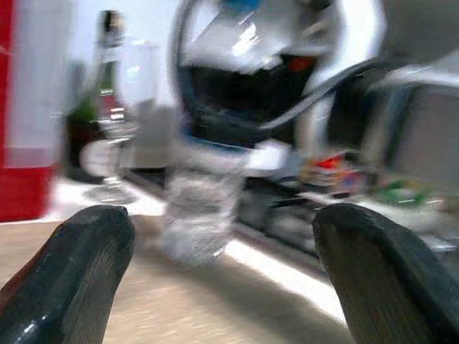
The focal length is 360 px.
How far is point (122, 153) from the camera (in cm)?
45.3
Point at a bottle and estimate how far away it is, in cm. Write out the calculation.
Position in the image: (88, 146)
Edge pixels: (81, 181), (110, 10)
Span in pixels = sqrt((110 - 81)**2 + (181 - 10)**2) = 173 px
Physical span ~ 22.0 cm
Depth = focal length * physical span / span in pixels = 360 * 22.0 / 173 = 45.8 cm
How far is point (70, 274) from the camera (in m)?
0.062
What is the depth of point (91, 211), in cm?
8.7
